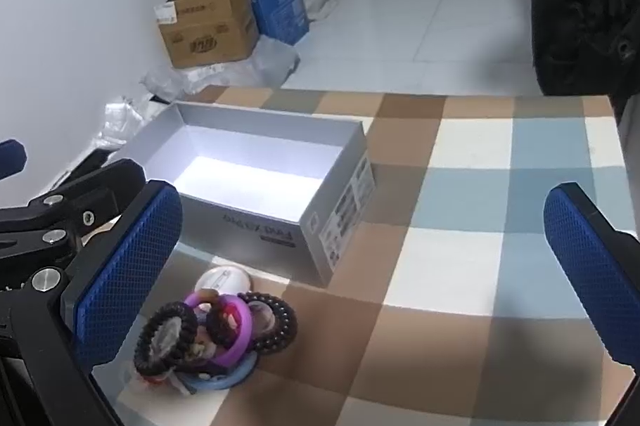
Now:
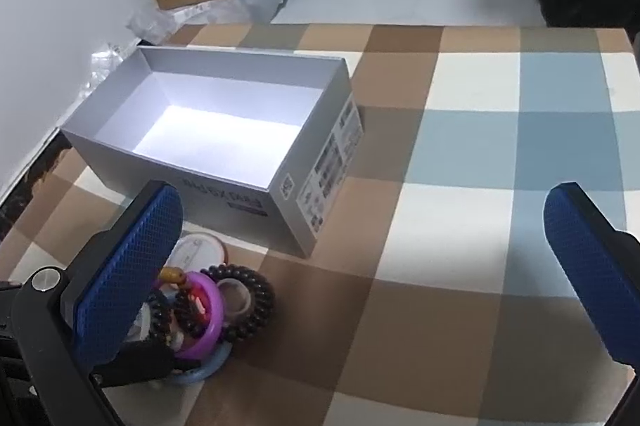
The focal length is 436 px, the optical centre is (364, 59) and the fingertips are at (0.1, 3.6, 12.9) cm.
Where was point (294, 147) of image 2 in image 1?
[319, 191]
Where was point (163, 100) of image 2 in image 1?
[192, 152]
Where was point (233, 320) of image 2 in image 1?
[258, 336]
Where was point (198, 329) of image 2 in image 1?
[229, 340]
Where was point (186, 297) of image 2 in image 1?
[217, 314]
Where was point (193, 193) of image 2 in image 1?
[230, 227]
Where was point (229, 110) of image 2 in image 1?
[255, 163]
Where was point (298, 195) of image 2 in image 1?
[321, 231]
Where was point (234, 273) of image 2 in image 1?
[260, 298]
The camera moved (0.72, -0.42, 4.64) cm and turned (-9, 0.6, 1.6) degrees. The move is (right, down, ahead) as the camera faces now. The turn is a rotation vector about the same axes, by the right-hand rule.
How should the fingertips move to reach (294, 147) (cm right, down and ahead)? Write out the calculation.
Same point in image 1: (319, 191)
Lens distortion: too large to triangulate
Depth by eye ≈ 19.6 cm
Right of the camera ≈ -3.2 cm
Down from the camera ≈ 4.1 cm
From the fingertips = (right, down, depth) − fingertips = (-3.2, 4.1, 19.6) − (0.1, 3.6, 12.9) = (-3.3, 0.5, 6.7) cm
Between the fingers? no
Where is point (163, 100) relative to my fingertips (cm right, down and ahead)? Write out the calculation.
Same point in image 1: (192, 152)
Lens distortion: too large to triangulate
Depth by eye ≈ 33.4 cm
Right of the camera ≈ -16.7 cm
Down from the camera ≈ 3.5 cm
From the fingertips = (right, down, depth) − fingertips = (-16.7, 3.5, 33.4) − (0.1, 3.6, 12.9) = (-16.8, -0.1, 20.5) cm
Between the fingers? no
